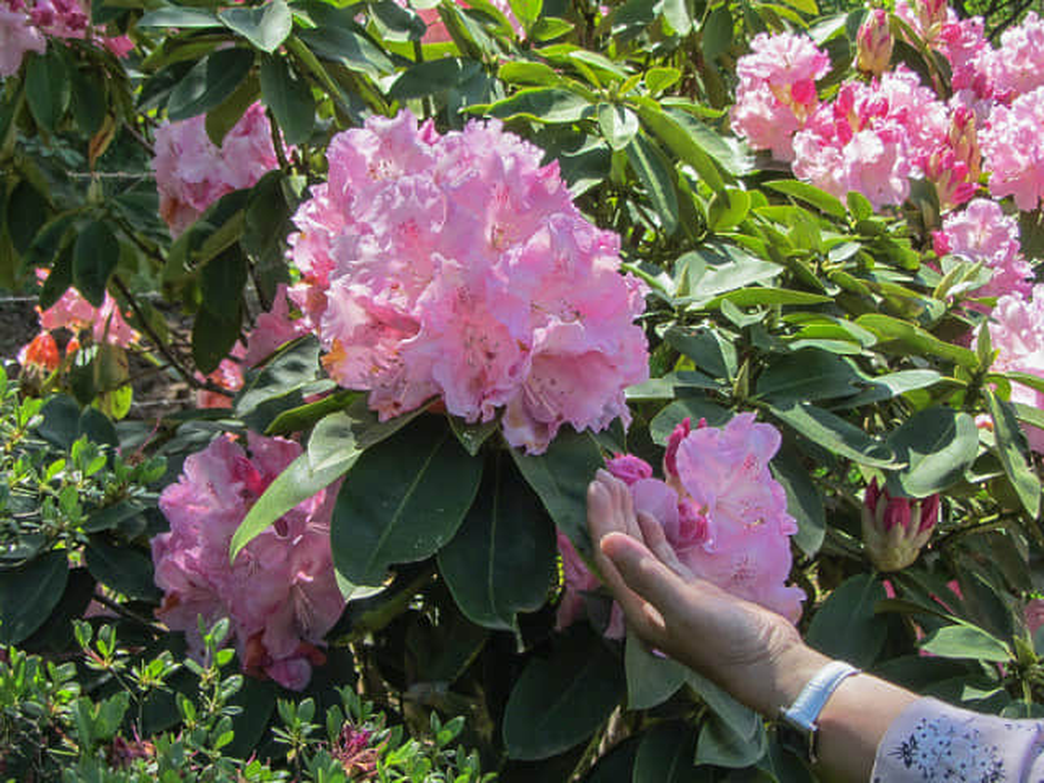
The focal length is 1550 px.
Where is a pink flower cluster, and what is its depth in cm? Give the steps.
Pixel: (467, 281)
Opposite edges: (327, 183), (627, 411)
Apparent size = √((627 − 327)² + (411 − 183)²) = 377 px
Physical size ≈ 21.2 cm
Depth = focal length × physical size / apparent size = 1550 × 21.2 / 377 = 87.2 cm
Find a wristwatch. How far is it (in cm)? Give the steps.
Pixel: (809, 708)
Opposite edges: (790, 747), (839, 661)
Apparent size = √((839 − 790)² + (747 − 661)²) = 99 px
Physical size ≈ 5.5 cm
Depth = focal length × physical size / apparent size = 1550 × 5.5 / 99 = 86.1 cm
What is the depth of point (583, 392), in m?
0.876
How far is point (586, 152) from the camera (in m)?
1.175
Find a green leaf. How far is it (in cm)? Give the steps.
Pixel: (402, 501)
Opposite edges: (341, 571), (455, 439)
Apparent size = √((455 − 341)² + (571 − 439)²) = 174 px
Physical size ≈ 9.9 cm
Depth = focal length × physical size / apparent size = 1550 × 9.9 / 174 = 88.2 cm
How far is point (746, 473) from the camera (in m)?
0.900
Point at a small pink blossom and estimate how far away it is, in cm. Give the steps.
Pixel: (266, 566)
Opposite edges: (207, 449), (296, 687)
Apparent size = √((296 − 207)² + (687 − 449)²) = 254 px
Physical size ≈ 16.1 cm
Depth = focal length × physical size / apparent size = 1550 × 16.1 / 254 = 98.2 cm
